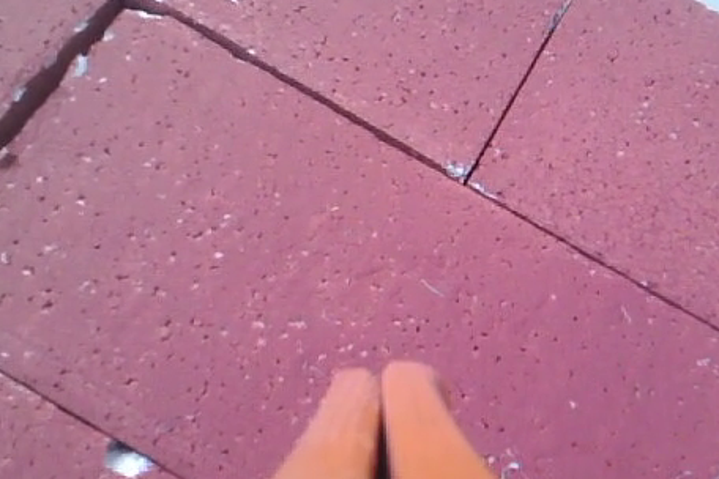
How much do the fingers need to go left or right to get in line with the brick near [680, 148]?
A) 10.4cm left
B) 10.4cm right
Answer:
B)
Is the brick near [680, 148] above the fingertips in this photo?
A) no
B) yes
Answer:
B)
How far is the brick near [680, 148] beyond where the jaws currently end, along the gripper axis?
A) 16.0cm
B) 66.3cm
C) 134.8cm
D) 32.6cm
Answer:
A)
